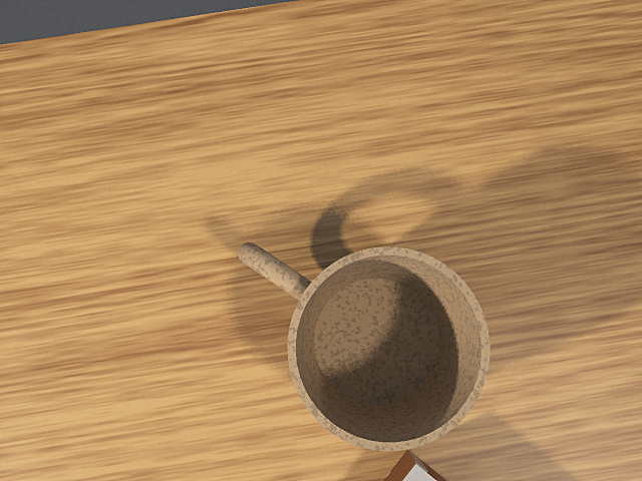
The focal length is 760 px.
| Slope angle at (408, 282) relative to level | 78° |
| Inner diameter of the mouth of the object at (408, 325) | 7.8 centimetres |
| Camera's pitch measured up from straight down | 5° |
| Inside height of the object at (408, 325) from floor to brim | 6.9 centimetres |
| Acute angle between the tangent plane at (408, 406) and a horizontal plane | 79° |
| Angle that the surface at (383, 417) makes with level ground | 81° |
